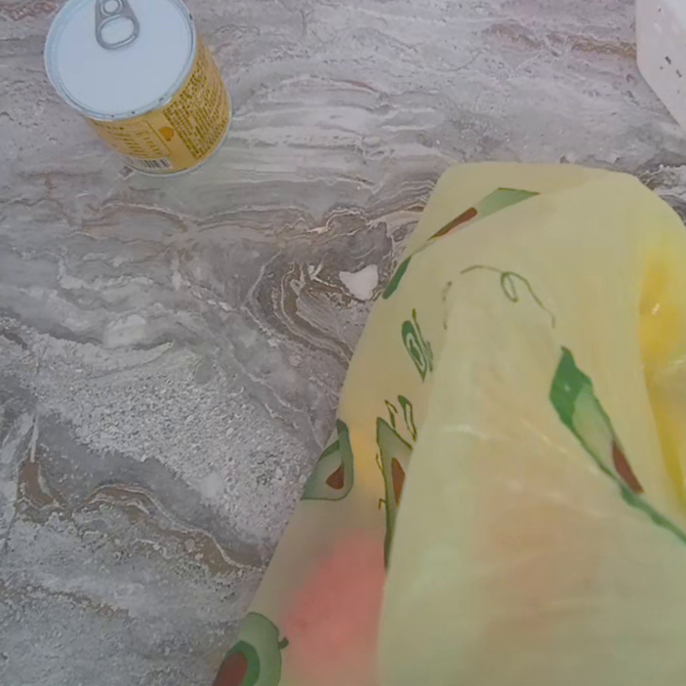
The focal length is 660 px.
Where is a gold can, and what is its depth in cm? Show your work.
Position in the image: (141, 72)
Opposite edges: (80, 115), (200, 39)
Apparent span = √((200 − 80)² + (115 − 39)²) = 142 px
Actual span ≈ 6.8 cm
Distance from the camera = focal length × actual span ÷ apparent span = 660 × 6.8 ÷ 142 = 31.6 cm
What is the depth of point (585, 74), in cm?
38.8
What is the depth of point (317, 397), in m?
0.345
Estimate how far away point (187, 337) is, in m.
0.354
